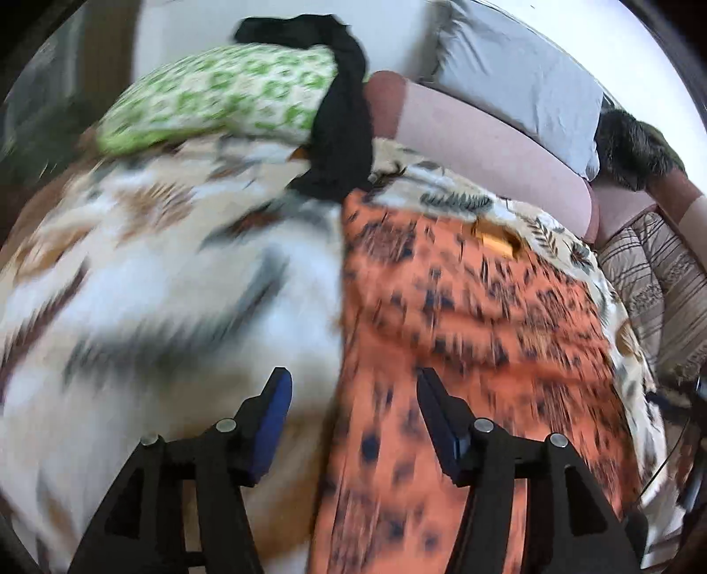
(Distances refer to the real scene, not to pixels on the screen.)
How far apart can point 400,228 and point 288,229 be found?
0.454 ft

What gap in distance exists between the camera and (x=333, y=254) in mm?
285

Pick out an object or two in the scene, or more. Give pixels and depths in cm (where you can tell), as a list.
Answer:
- striped cushion (654, 282)
- leaf-patterned blanket (145, 274): 21.2 cm
- green-patterned pillow (220, 98): 29.0 cm
- grey pillow (516, 79)
- black garment (345, 127): 36.7 cm
- pink bolster (486, 146): 49.2 cm

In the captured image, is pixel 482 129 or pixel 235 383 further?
pixel 482 129

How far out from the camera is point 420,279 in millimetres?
276

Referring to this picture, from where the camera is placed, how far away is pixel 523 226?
503mm

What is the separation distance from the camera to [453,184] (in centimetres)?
47.6

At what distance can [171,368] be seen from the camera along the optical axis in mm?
170

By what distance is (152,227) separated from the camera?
25.1 cm

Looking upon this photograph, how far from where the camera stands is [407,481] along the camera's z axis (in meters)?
0.163

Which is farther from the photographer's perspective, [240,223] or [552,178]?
[552,178]

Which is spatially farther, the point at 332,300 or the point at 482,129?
the point at 482,129

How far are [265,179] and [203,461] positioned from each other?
1.255 ft

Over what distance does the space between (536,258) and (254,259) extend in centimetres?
47.8

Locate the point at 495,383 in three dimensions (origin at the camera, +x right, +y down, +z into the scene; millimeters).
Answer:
(140, 79, 231)

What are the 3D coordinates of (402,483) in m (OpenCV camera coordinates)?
(0.036, 0.129, 0.161)

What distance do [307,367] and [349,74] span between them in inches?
19.16

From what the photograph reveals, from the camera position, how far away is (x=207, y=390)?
0.559 ft
